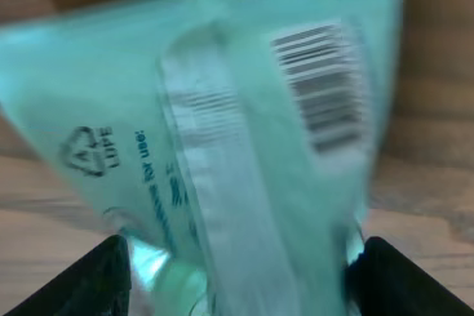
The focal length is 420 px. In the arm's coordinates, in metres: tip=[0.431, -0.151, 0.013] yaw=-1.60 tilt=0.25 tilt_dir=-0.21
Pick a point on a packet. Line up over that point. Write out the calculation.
Packet: pixel (195, 93)
Spot straight below the gripper: (236, 260)
Gap right in the picture ≈ -0.009 m
Gap up in the picture ≈ 0.038 m
Picture right, in the arm's axes = (cos(yaw), sin(yaw)) = (cos(-1.60), sin(-1.60)) = (-0.029, -1.000)
Picture up, in the arm's axes = (-sin(yaw), cos(yaw)) = (1.000, -0.029)
Move = gap right × picture right + gap up × picture up = -0.009 × (-0.029, -1.000) + 0.038 × (1.000, -0.029) = (0.038, 0.008) m
Goal = tip + move = (0.431, -0.151) + (0.038, 0.008) = (0.469, -0.143) m
Distance to move = √(0.038² + 0.008²) = 0.039 m
Lined up to begin with (within 0.02 m)? 0.039 ≥ 0.02, so no
